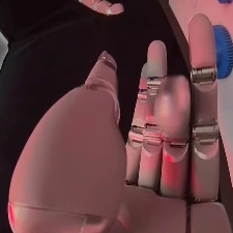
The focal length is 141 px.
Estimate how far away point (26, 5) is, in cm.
108.4
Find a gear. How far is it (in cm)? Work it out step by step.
Location: (223, 52)
Endpoints: (222, 25), (227, 77)
Apparent span = √((227 - 222)² + (77 - 25)²) = 52 px
Real span ≈ 5.7 cm
Depth = focal length · real span / apparent span = 141 · 5.7 / 52 = 15.5 cm
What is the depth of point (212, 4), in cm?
15.7
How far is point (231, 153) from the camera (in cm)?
16.7
